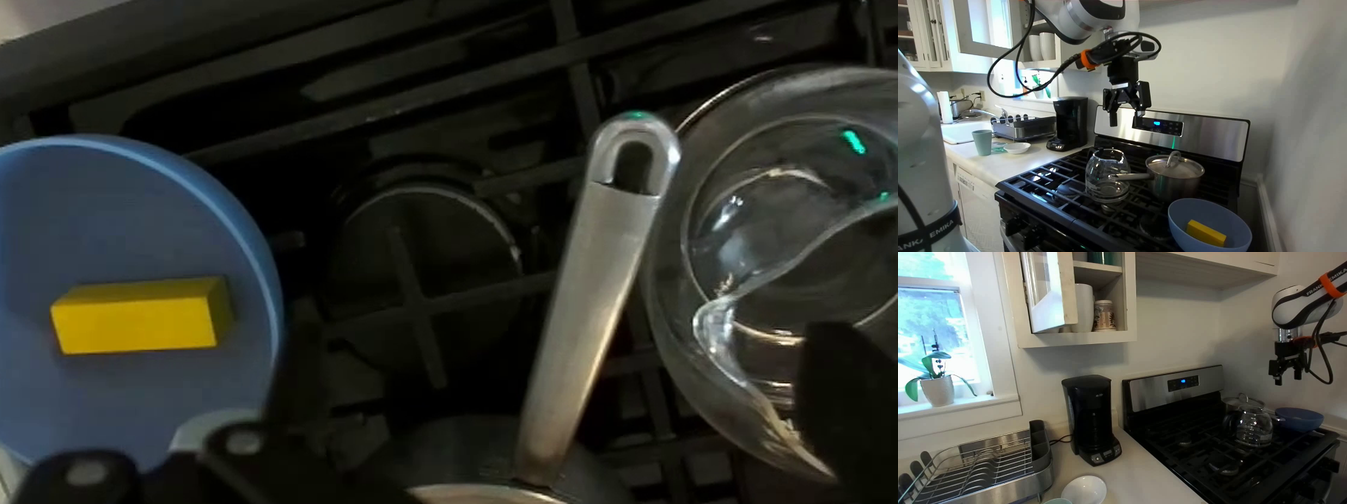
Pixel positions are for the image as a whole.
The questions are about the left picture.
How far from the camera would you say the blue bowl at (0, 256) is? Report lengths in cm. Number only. 42.9
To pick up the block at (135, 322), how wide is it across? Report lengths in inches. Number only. 1.3
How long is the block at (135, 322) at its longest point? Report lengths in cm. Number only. 8.8
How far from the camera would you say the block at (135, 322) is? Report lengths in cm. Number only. 42.4
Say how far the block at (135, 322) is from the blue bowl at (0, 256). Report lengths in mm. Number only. 74
